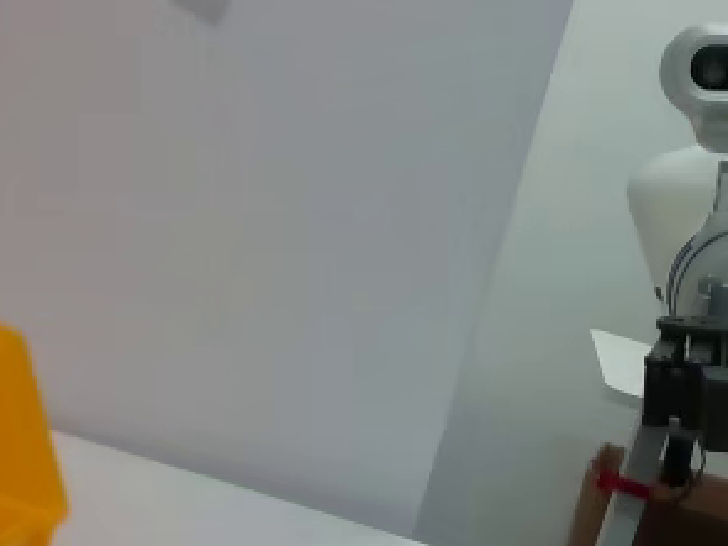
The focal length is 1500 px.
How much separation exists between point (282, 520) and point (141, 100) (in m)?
0.247

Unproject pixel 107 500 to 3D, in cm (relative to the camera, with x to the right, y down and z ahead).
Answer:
(-13.2, 11.8, 79.1)

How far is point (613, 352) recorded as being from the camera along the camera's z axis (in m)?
2.363

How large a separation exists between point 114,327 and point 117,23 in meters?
0.172

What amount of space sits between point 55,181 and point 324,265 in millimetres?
157

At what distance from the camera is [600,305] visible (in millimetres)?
2765

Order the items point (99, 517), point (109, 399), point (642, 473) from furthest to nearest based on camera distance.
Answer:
point (642, 473), point (109, 399), point (99, 517)

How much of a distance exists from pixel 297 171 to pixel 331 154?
2.2 centimetres

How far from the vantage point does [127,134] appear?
2.832 ft

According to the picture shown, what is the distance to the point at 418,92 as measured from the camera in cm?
85.2

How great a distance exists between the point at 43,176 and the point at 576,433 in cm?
206.2

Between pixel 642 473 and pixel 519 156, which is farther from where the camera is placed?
pixel 642 473

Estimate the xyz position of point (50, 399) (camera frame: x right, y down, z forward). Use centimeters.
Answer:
(-18.1, 7.4, 89.4)

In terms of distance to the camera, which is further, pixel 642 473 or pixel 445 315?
pixel 642 473

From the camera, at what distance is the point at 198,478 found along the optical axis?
0.868 metres

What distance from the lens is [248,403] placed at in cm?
88.7

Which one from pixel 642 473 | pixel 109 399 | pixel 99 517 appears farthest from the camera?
pixel 642 473

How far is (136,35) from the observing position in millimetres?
854

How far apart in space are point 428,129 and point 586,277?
1.942 metres

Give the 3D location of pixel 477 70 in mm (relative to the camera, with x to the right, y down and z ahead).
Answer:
(64, -114, 849)

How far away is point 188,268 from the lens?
874 mm

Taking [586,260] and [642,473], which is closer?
[642,473]

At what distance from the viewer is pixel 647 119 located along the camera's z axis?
269.8 centimetres
